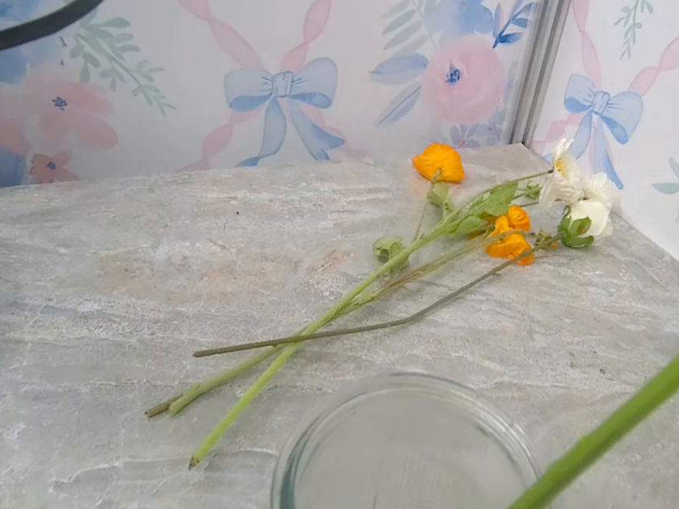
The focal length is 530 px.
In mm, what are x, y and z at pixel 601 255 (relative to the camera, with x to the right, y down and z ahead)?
(304, 1, 581)

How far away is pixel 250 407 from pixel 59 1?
0.434m

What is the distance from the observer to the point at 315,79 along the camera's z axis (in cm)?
70.9

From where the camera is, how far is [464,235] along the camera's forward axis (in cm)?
59.0

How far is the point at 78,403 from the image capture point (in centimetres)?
38.7

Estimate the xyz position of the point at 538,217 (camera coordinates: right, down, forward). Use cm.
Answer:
(24.9, -4.3, 63.9)

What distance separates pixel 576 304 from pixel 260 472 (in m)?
0.338

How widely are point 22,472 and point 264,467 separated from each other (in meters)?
0.139

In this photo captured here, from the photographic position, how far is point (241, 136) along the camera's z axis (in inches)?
28.22

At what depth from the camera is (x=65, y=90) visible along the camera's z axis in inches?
24.66

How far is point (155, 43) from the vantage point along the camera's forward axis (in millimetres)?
627

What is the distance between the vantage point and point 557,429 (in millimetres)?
382

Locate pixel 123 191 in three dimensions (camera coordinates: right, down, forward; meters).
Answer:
(-0.220, -0.060, 0.611)

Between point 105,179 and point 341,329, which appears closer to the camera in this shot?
point 341,329

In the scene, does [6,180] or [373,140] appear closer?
[6,180]

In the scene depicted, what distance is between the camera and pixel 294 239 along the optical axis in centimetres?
56.2

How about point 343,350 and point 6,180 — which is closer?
point 343,350

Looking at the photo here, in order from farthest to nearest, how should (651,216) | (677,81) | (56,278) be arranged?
(651,216), (677,81), (56,278)

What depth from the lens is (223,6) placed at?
0.629m

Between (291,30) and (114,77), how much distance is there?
0.199 m

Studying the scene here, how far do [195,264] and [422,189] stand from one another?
0.950 ft

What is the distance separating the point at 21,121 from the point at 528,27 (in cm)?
65.3

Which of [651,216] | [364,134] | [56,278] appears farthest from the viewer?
[364,134]
